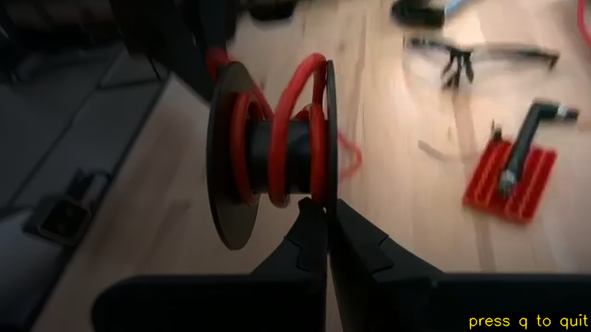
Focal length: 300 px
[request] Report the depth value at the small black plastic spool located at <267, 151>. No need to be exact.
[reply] 106 mm
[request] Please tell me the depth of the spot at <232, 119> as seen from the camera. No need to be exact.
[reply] 110 mm
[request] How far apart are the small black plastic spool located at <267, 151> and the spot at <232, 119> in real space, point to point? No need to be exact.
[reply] 18 mm
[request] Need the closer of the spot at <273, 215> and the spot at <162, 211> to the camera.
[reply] the spot at <273, 215>
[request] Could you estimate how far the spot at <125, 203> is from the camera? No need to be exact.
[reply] 361 mm
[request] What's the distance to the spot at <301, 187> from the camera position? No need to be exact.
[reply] 109 mm
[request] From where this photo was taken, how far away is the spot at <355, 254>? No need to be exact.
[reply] 68 mm
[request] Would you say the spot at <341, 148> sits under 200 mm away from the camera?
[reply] no
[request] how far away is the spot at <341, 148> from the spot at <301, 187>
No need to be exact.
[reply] 205 mm
